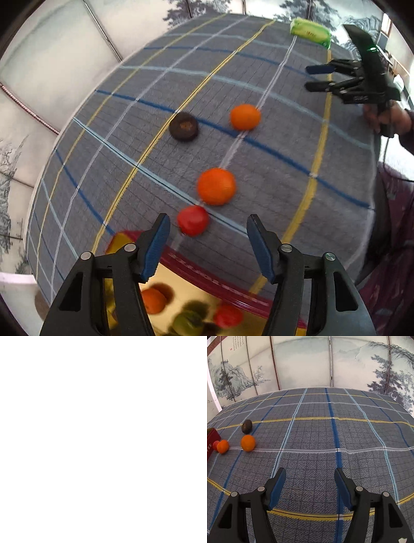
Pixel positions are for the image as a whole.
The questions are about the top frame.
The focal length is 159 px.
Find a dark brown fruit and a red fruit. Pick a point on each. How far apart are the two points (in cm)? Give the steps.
Dark brown fruit: pixel (184, 126), depth ≈ 20.5 cm
Red fruit: pixel (193, 220), depth ≈ 16.6 cm
Gap in the image plane ≈ 11.4 cm
Depth gap = 20.5 - 16.6 = 3.9 cm
Distance = √(gap in the image plane² + depth gap²) = √(11.4² + 3.9²) = 12.0 cm
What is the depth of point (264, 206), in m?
0.180
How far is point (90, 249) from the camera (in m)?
0.194
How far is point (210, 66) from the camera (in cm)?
27.8
